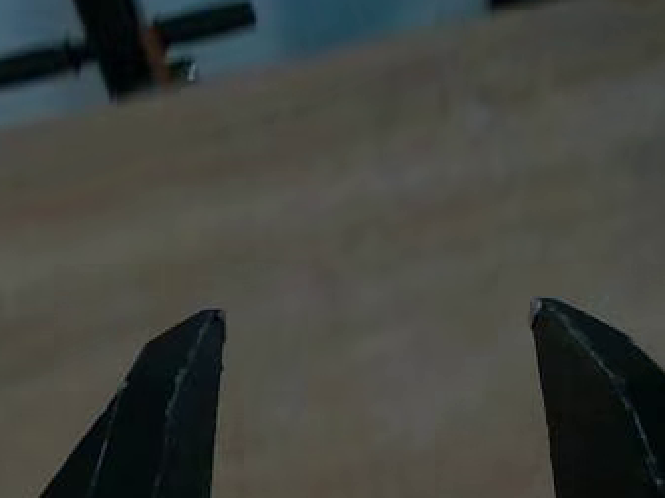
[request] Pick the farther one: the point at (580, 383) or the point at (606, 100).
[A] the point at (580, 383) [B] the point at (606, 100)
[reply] B
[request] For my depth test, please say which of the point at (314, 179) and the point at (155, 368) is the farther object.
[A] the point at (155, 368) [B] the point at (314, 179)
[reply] B
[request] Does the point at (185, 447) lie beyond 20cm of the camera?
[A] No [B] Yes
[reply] A
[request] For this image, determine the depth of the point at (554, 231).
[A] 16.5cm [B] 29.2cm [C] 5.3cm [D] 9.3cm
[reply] B
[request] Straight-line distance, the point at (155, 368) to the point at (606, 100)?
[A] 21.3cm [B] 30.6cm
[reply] B
